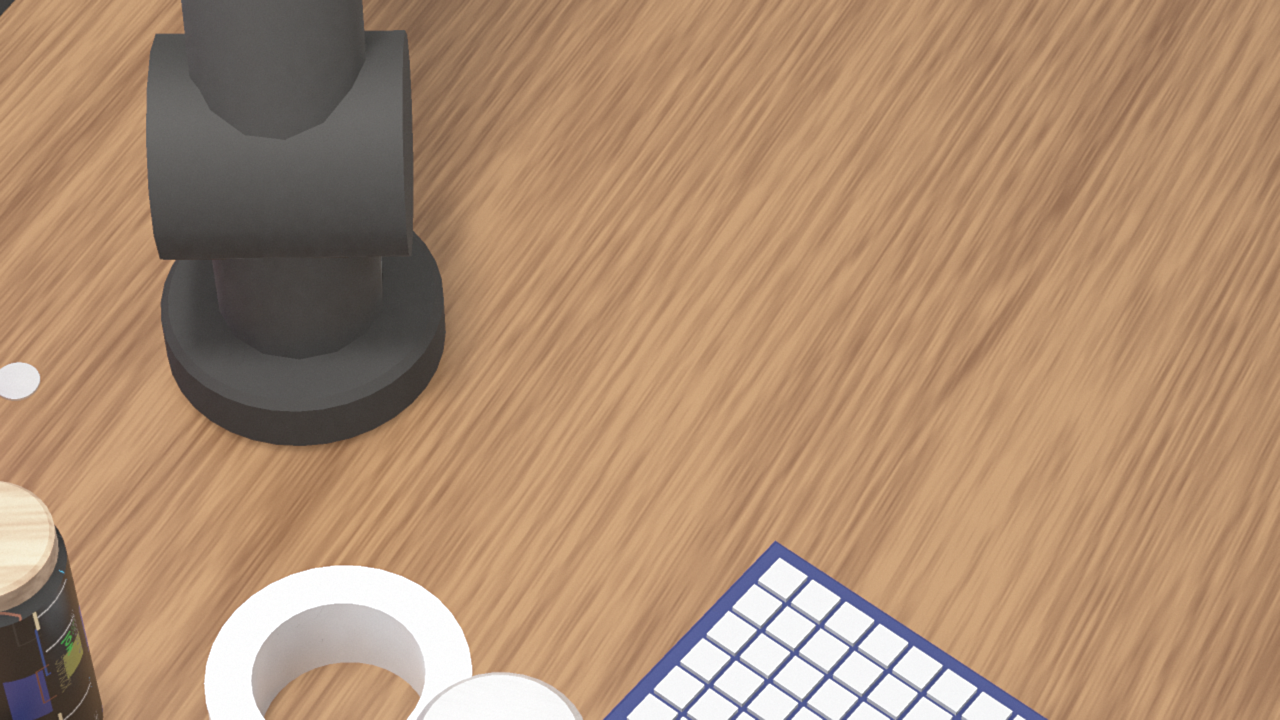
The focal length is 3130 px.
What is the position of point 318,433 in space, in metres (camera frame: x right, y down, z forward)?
(-0.153, 0.035, 1.484)

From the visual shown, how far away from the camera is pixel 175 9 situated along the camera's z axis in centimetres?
167.6

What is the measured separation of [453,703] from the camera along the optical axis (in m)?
1.277

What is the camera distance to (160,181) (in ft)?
4.514

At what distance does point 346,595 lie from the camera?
138.4 centimetres

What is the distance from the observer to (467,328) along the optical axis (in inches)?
60.67

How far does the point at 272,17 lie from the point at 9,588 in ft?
0.872

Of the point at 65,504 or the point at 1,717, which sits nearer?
the point at 1,717

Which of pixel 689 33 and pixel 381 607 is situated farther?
pixel 689 33

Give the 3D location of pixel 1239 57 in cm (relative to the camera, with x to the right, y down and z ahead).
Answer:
(31.9, -16.1, 166.2)

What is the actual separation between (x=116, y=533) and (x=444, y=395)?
171mm

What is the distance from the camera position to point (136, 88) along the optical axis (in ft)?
5.378

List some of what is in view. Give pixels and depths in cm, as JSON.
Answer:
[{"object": "coin", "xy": [18, 381], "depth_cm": 151.5}]

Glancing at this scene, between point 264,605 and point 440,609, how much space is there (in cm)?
7.8

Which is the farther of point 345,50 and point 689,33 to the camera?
point 689,33

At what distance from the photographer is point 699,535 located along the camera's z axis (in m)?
1.465

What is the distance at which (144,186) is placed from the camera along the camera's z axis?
159.7 centimetres

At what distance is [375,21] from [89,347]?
25.8cm
